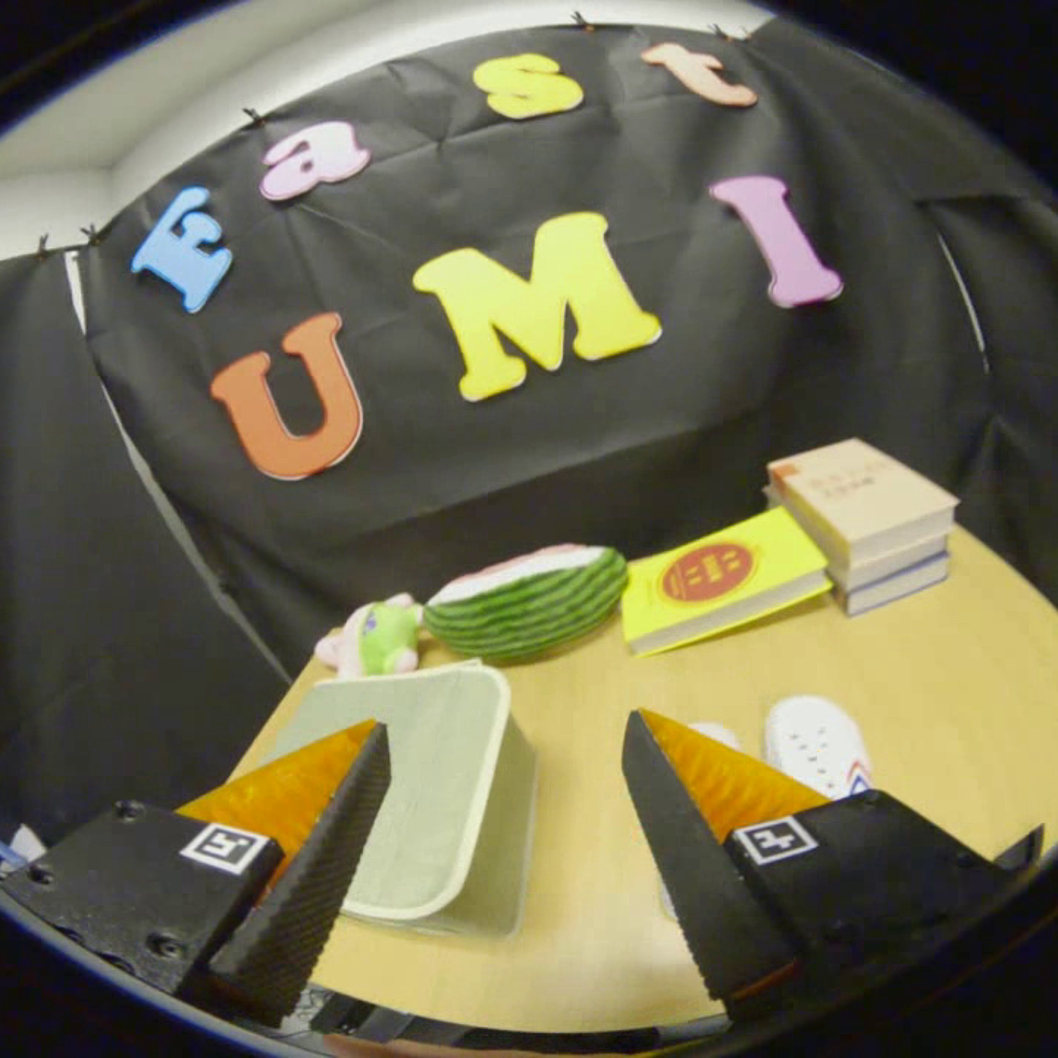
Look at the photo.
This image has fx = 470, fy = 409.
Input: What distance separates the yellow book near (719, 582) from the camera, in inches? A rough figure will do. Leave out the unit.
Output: 22
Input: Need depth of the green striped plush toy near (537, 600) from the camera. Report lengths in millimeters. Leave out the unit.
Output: 592
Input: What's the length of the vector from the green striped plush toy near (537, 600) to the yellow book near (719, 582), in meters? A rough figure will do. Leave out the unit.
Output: 0.24
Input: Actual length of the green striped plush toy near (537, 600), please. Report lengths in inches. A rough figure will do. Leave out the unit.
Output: 11
